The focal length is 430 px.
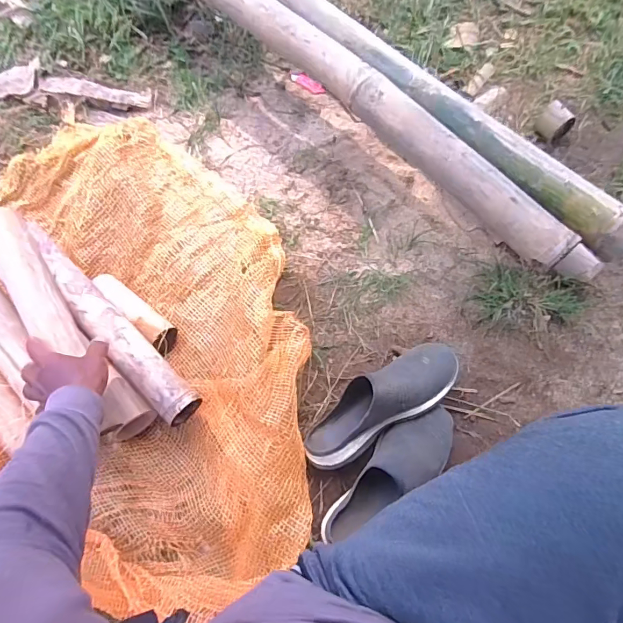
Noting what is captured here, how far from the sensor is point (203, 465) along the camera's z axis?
65.6 cm

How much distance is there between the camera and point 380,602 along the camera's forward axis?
335 millimetres

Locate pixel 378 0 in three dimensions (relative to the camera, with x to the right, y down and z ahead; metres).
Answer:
(0.163, -0.740, 1.112)

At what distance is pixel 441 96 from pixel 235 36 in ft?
1.917

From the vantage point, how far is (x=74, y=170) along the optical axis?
87.9 centimetres

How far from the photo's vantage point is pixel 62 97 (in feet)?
3.151

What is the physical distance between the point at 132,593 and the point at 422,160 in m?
0.759

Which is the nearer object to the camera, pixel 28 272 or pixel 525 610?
pixel 525 610

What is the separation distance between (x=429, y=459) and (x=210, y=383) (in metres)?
0.371

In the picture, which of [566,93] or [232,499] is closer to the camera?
[232,499]

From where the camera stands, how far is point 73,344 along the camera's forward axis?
2.051 ft

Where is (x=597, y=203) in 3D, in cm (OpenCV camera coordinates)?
(40.0, -14.7, 60.4)

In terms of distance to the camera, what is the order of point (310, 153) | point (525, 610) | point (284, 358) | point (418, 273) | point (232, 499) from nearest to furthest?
point (525, 610), point (232, 499), point (284, 358), point (418, 273), point (310, 153)

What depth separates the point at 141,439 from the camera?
0.710 meters

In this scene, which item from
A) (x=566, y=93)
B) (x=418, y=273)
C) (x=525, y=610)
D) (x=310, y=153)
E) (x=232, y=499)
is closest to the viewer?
(x=525, y=610)

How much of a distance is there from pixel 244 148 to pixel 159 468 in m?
0.644

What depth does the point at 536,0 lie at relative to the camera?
3.657ft

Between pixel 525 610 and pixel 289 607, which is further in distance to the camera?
pixel 289 607

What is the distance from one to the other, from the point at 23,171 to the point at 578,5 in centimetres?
131.3

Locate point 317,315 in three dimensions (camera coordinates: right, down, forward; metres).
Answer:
(0.012, 0.010, 0.774)

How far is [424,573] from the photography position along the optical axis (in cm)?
32.2

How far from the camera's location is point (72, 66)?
100.5cm

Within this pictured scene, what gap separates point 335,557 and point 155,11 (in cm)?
115.2
